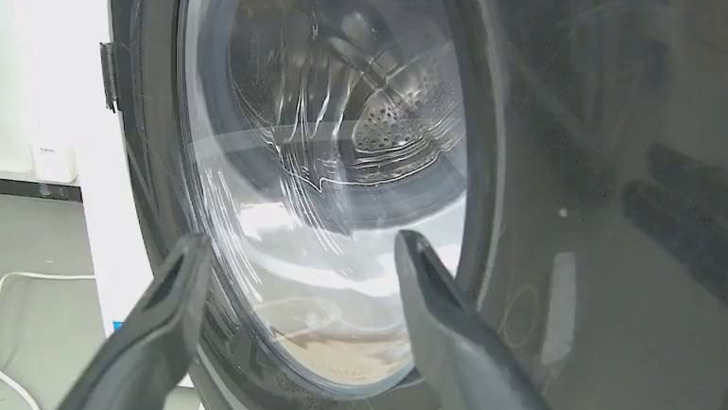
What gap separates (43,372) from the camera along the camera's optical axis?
2.087 ft

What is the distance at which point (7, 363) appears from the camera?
0.638 meters

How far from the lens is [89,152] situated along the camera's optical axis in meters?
0.456

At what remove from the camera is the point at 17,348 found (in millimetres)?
666

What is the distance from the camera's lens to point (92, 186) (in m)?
0.476

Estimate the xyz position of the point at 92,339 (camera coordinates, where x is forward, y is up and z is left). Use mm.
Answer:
(701, -219, 442)

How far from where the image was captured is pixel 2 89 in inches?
37.57

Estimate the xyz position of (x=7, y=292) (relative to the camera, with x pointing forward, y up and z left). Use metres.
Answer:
(0.772, -0.160, 0.656)

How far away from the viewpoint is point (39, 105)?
0.978 m

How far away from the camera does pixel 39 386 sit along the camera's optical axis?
612mm

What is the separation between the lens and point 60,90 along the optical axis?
0.960 meters
